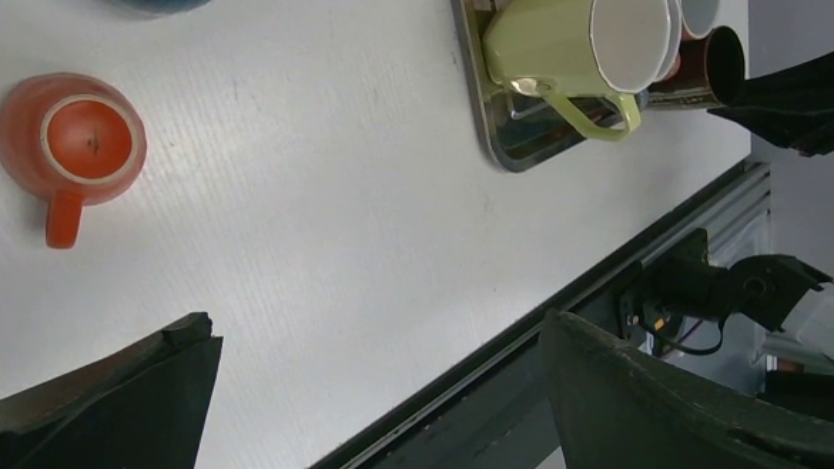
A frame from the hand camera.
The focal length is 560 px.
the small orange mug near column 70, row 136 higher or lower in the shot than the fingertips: higher
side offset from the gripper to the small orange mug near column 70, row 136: 13.0 centimetres to the left
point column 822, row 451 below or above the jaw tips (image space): below
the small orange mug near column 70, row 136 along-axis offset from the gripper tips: 10.5 centimetres
